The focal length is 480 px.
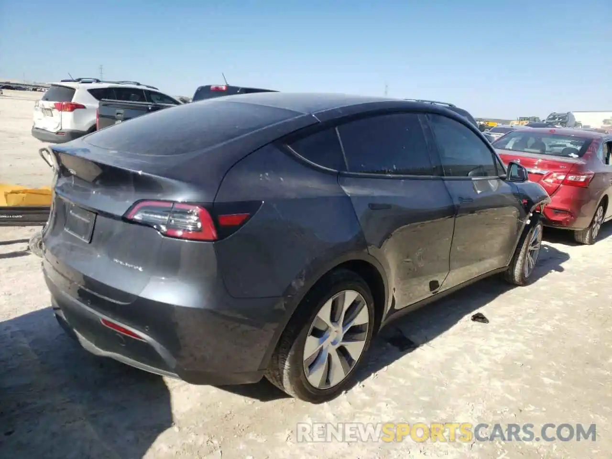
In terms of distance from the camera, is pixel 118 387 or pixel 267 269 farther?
pixel 118 387

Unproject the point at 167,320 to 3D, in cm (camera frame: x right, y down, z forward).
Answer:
(-59, 39, 205)

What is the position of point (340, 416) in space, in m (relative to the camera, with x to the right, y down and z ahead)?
(0.19, 1.03, 2.65)

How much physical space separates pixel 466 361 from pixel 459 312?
2.95 ft

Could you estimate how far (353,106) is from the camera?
2936 mm

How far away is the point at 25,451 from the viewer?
218cm

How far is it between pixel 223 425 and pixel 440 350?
1717mm

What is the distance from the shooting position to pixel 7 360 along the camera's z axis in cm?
285

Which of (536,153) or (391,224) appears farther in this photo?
(536,153)

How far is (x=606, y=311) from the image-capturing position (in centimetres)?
451

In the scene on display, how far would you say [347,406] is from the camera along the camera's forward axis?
2.74 metres

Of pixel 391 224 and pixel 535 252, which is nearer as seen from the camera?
pixel 391 224

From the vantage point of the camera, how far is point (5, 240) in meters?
4.90

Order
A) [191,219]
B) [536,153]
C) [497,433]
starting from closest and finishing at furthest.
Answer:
1. [191,219]
2. [497,433]
3. [536,153]

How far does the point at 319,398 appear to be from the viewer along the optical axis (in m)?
2.69

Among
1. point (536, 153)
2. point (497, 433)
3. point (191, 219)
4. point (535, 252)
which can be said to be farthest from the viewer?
point (536, 153)

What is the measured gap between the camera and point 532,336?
385cm

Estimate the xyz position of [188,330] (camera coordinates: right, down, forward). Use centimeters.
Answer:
(-50, 43, 206)

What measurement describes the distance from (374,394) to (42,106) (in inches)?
405

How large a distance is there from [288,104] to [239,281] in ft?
4.21

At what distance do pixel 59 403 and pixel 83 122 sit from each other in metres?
8.69

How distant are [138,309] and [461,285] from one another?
267 cm

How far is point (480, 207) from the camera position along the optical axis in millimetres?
3768
